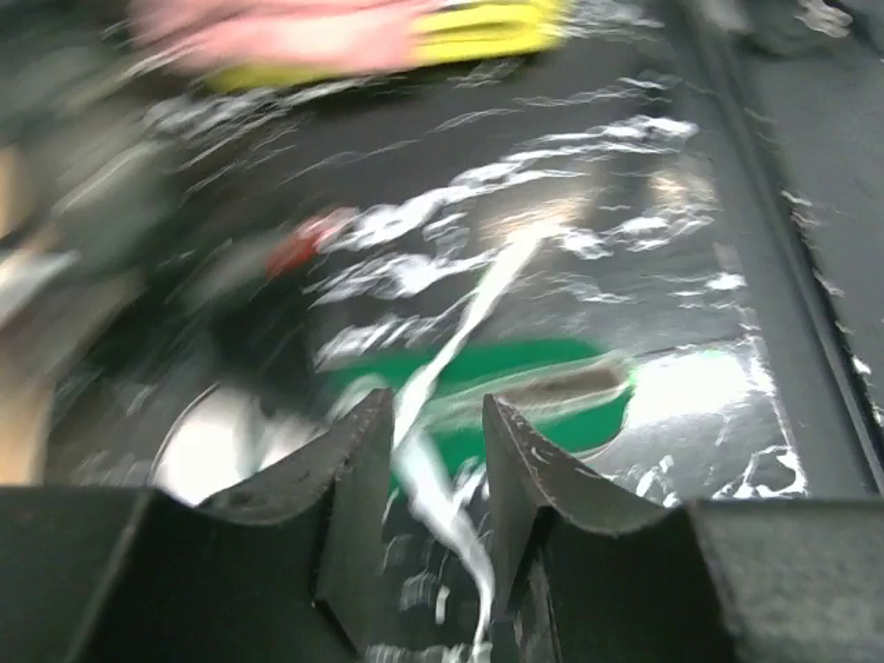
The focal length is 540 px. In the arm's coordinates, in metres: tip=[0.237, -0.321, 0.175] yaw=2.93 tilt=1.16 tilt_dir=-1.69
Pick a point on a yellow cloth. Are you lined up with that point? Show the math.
Yellow cloth: pixel (477, 31)
Where the gripper would land, going straight down: (495, 452)
Offset right in the picture ≈ -0.006 m
Offset up in the picture ≈ 0.269 m
Picture right, in the arm's axes = (cos(yaw), sin(yaw)) = (cos(2.93), sin(2.93)) = (-0.978, 0.210)
Picture up, in the arm's axes = (-sin(yaw), cos(yaw)) = (-0.210, -0.978)
Move = offset right × picture right + offset up × picture up = -0.006 × (-0.978, 0.210) + 0.269 × (-0.210, -0.978) = (-0.051, -0.264) m
Goal = tip + move = (0.237, -0.321) + (-0.051, -0.264) = (0.186, -0.585) m
Length of the move = √((-0.051)² + (-0.264)²) = 0.269 m
Lined up (within 0.02 m)? 0.269 ≥ 0.02, so no
